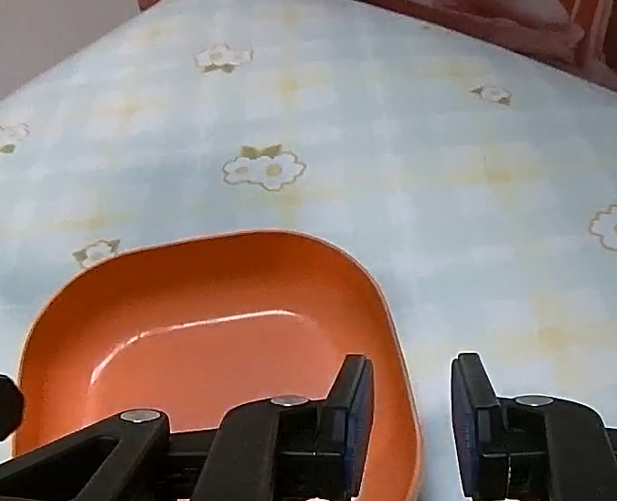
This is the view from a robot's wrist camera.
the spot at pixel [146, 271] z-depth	29 cm
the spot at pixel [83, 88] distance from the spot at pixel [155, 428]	45 cm
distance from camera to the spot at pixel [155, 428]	9 cm
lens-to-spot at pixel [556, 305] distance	29 cm
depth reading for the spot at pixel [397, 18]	51 cm
